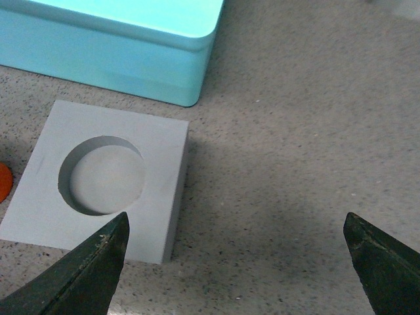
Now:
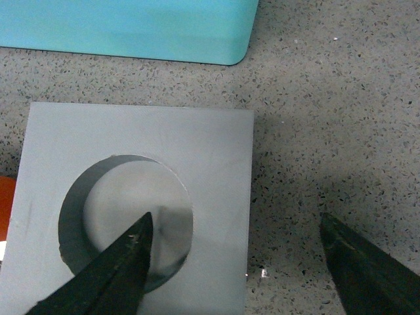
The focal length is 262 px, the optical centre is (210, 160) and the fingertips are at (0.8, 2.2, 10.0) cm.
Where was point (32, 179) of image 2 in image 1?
[47, 142]
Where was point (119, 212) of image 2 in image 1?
[96, 175]
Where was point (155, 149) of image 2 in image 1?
[130, 135]
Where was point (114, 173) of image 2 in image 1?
[98, 151]
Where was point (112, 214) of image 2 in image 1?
[91, 176]
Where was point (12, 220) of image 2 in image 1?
[28, 165]
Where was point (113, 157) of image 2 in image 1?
[102, 137]
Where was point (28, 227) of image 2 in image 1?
[39, 170]
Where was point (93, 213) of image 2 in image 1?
[79, 173]
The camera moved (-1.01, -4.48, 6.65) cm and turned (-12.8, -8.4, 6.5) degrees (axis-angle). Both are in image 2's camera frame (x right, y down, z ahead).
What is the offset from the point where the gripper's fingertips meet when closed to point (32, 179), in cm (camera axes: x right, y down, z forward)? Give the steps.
In image 1: (47, 142)
Lens distortion: small
Without the rotation = (47, 142) rotated by (12.8, 8.4, -6.5) degrees = (88, 101)
Parallax in y = 101 − 179 = -78 px
Pixels from centre = 101 − 160 = -59 px
Depth = (focal length × move down − pixels from centre × move ahead) / parallax = (262 × (-4.48) − (-59) × 6.65) / (-78) = (-1173.76 − (-392.35)) / (-78) = -781.41 / (-78) = 10.0 cm
Right of the camera = (x − centre x) × depth / focal length = (32 − 210) × 10.0 / 262 = -6.8 cm
Down from the camera = (y − centre y) × depth / focal length = (179 − 160) × 10.0 / 262 = 0.7 cm
From the fingertips = (right, down, depth) − fingertips = (-6.8, 0.7, 10.0) − (0.8, 2.2, 10.0) = (-7.6, -1.5, 0.0) cm
Would closing now pinch that exact spot? no
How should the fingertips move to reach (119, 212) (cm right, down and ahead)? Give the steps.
In image 1: (96, 175)
Lens distortion: small
Without the rotation = (96, 175) rotated by (12.8, 8.4, -6.5) degrees = (138, 127)
Parallax in y = 127 − 212 = -85 px
Pixels from centre = 127 − 160 = -33 px
Depth = (focal length × move down − pixels from centre × move ahead) / parallax = (262 × (-4.48) − (-33) × 6.65) / (-85) = (-1173.76 − (-219.45)) / (-85) = -954.31 / (-85) = 11.2 cm
Right of the camera = (x − centre x) × depth / focal length = (119 − 210) × 11.2 / 262 = -3.9 cm
Down from the camera = (y − centre y) × depth / focal length = (212 − 160) × 11.2 / 262 = 2.2 cm
From the fingertips = (right, down, depth) − fingertips = (-3.9, 2.2, 11.2) − (0.8, 2.2, 10.0) = (-4.7, 0.0, 1.2) cm
Would closing now pinch that exact spot? maybe
